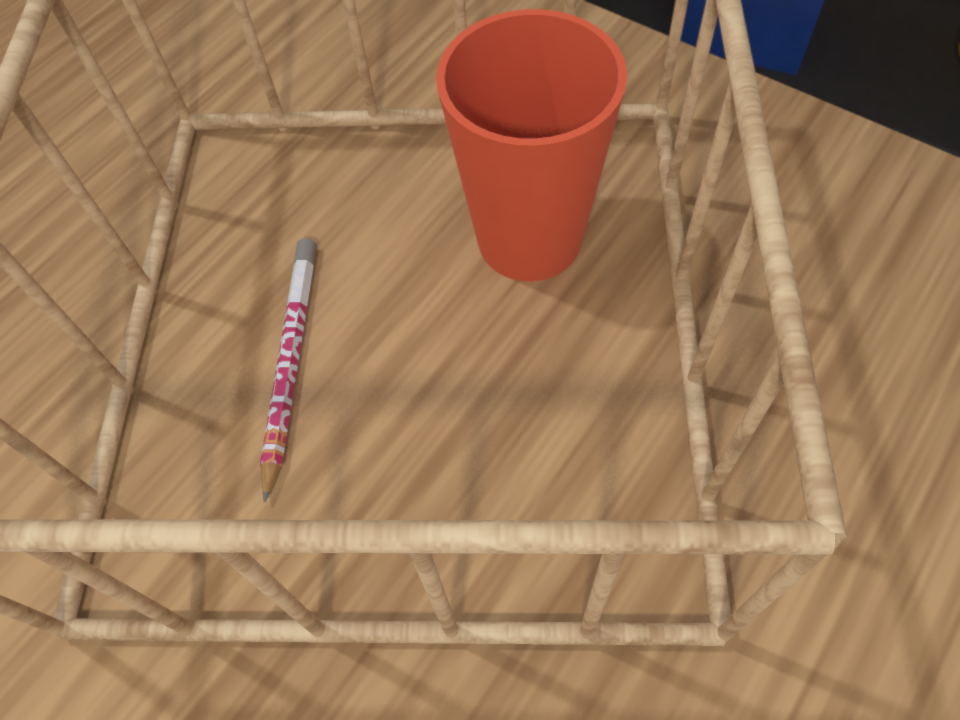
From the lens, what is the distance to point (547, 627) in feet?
0.934

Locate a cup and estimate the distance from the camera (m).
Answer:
(531, 99), 0.336 m

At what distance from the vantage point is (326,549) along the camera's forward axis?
187 mm

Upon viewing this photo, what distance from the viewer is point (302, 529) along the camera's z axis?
0.188m

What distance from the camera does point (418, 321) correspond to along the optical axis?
0.356 meters

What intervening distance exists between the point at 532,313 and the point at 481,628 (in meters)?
0.134

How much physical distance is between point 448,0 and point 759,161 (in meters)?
0.279

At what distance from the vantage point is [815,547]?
18.2cm

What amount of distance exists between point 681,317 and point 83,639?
10.05 inches

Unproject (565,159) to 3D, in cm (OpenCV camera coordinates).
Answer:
(2.9, -6.9, 28.5)

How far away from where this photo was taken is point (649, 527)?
0.604ft

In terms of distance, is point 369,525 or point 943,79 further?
point 943,79

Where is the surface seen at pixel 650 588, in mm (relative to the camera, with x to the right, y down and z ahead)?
(61, 82, 298)

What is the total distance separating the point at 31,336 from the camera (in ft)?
1.186

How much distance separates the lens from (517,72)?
0.325 m

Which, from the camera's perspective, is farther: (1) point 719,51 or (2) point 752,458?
(1) point 719,51

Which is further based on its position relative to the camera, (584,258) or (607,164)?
(607,164)

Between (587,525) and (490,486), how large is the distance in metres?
0.135
